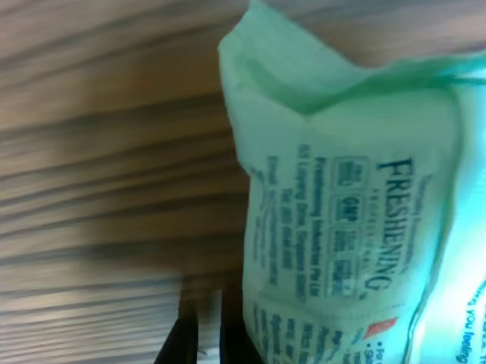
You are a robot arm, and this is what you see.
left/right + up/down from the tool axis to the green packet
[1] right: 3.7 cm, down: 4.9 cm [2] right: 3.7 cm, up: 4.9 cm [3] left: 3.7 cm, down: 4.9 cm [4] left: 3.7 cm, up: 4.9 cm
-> 2
